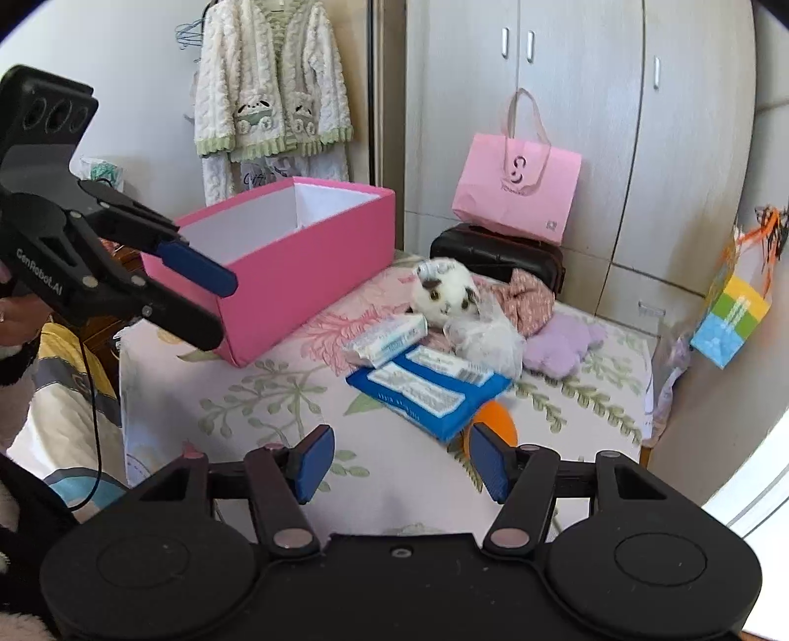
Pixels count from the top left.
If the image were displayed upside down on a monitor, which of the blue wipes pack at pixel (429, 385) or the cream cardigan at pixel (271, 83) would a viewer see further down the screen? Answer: the cream cardigan
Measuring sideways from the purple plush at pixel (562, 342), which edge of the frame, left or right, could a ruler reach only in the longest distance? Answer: left
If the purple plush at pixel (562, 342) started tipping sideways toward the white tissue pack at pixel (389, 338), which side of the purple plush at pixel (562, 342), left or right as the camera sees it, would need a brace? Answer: left
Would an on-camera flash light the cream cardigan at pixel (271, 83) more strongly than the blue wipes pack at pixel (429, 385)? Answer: no
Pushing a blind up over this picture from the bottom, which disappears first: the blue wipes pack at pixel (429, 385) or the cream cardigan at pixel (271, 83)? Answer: the blue wipes pack
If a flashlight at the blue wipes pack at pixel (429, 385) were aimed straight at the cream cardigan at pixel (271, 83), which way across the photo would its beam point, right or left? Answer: left
